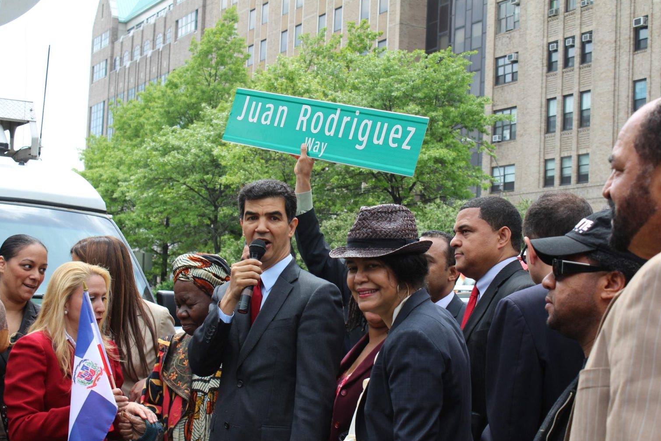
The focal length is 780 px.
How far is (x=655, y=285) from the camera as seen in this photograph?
5.15 feet

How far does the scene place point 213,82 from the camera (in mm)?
35427

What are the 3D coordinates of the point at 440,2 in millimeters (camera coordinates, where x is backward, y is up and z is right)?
(-46508, 13048, 6602)

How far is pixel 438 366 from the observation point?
3067mm

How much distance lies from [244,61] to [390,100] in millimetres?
10227

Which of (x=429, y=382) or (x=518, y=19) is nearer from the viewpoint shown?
(x=429, y=382)

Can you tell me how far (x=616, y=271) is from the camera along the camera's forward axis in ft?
9.76

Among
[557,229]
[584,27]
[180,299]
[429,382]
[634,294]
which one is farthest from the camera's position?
[584,27]

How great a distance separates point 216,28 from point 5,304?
32068mm

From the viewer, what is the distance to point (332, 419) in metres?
3.69

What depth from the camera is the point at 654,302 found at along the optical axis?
1566 mm

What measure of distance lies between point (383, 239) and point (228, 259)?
81.3ft

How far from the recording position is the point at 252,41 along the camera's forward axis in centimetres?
5911

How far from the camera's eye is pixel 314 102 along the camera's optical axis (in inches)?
204

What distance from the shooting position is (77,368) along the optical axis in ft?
12.6

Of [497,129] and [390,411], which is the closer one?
[390,411]

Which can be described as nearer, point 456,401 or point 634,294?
point 634,294

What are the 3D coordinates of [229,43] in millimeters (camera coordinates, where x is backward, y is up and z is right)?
(-35709, 8147, -4669)

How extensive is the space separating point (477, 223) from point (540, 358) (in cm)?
167

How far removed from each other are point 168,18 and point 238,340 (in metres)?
70.1

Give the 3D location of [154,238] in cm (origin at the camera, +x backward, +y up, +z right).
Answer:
(-3299, -75, -748)

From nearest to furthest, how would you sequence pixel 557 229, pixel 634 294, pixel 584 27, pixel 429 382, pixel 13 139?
pixel 634 294, pixel 429 382, pixel 557 229, pixel 13 139, pixel 584 27

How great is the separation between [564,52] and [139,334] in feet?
126
